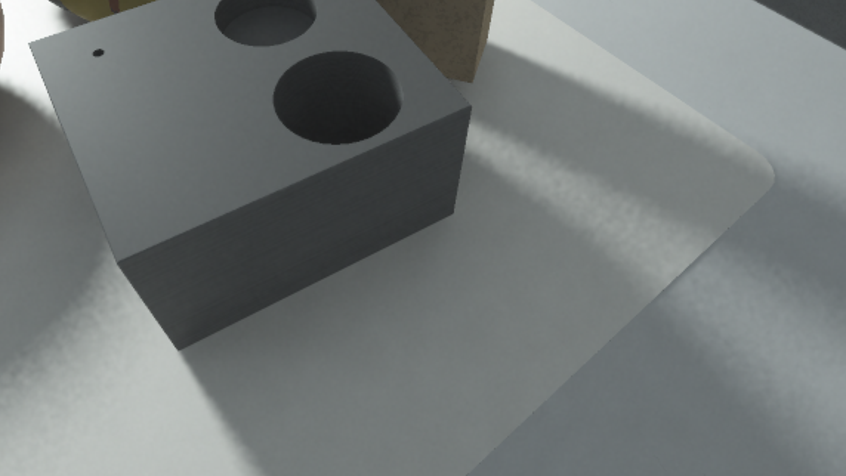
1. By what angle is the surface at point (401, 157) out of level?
About 90°.
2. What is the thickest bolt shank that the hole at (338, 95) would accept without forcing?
About 5 cm.
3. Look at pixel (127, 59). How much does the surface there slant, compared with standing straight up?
About 90°.
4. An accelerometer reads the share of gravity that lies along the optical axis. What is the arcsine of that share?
About 58°.
